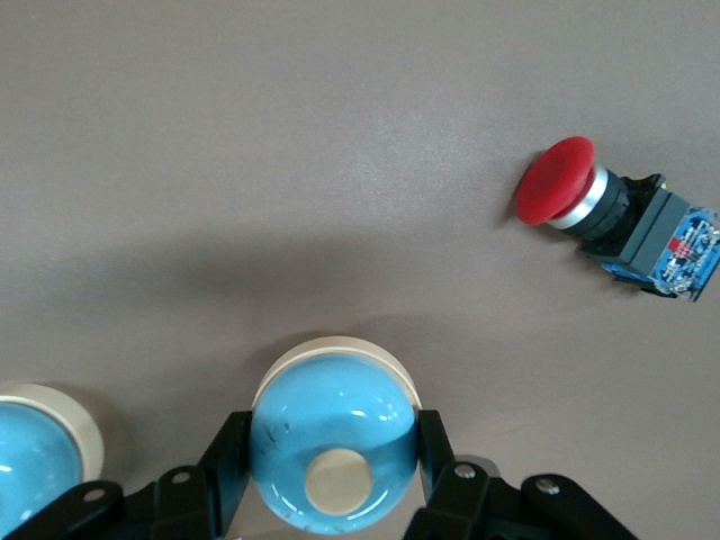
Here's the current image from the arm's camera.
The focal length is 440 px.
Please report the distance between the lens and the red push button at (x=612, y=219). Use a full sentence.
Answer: From the lens, the red push button at (x=612, y=219) is about 16.1 centimeters away.
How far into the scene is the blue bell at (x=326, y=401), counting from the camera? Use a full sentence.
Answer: The blue bell at (x=326, y=401) appears at a camera distance of 13.1 centimeters.
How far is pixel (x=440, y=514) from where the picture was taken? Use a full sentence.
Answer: Measured from the camera, pixel (x=440, y=514) is 9.0 centimeters away.
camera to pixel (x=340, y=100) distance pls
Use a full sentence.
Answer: Seen from the camera, pixel (x=340, y=100) lies at a depth of 17.8 centimeters.
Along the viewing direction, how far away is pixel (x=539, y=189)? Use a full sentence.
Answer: The camera sees pixel (x=539, y=189) at a depth of 16.7 centimeters.
